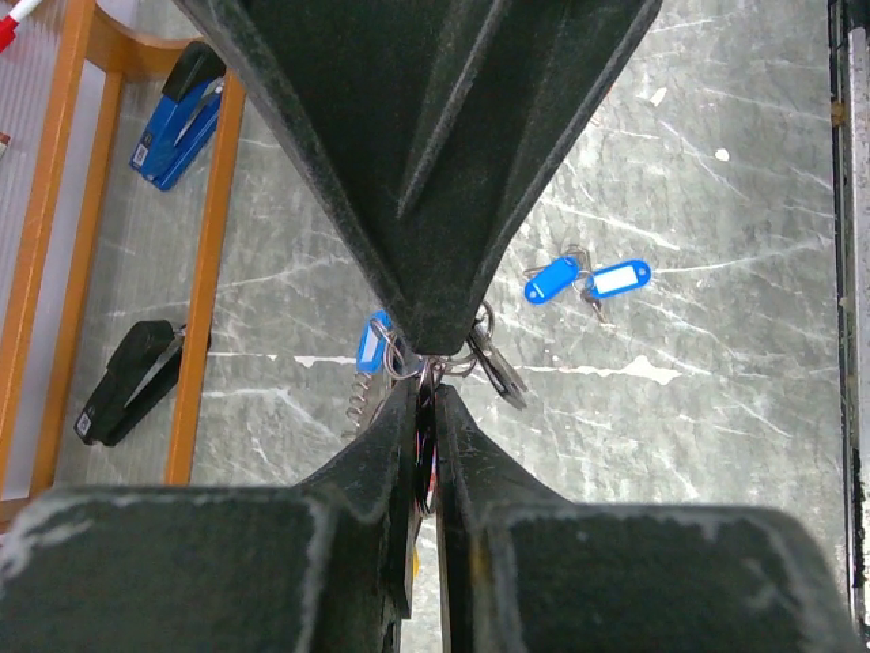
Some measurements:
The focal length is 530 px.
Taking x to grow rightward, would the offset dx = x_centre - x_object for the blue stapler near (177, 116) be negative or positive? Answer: Positive
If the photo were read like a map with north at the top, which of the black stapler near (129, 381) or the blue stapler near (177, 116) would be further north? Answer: The blue stapler
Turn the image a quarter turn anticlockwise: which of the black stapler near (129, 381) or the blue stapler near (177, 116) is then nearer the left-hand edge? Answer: The blue stapler
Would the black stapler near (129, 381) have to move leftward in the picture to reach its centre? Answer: No
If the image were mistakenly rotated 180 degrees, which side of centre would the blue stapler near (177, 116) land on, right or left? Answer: Right
